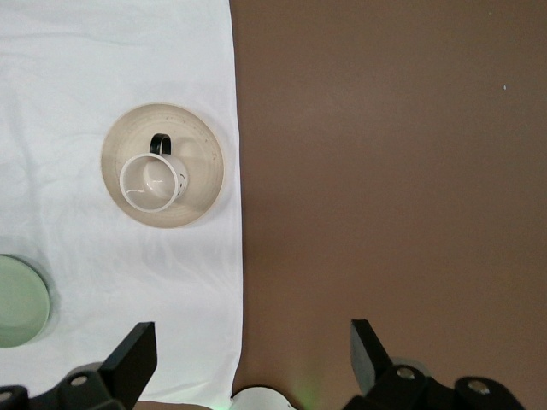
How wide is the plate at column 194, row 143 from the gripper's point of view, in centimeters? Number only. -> 22.0
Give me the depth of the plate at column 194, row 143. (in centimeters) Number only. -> 60.1
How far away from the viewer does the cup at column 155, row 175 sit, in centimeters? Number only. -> 61.2
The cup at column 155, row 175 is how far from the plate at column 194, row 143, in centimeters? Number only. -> 9.6
